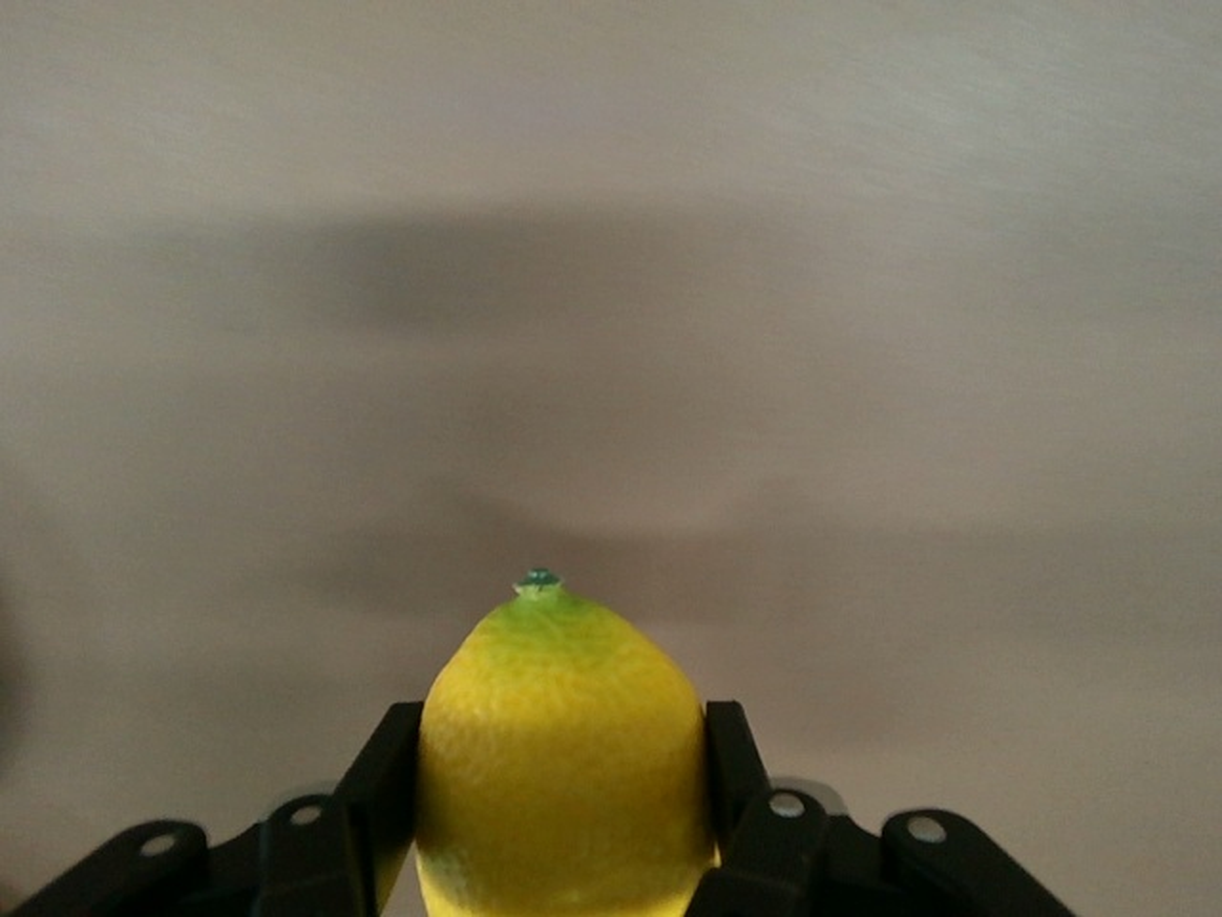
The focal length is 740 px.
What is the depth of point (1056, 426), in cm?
20.3
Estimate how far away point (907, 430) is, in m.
0.21
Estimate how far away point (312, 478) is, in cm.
23.7
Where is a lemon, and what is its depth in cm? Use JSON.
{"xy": [562, 803], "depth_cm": 12.4}
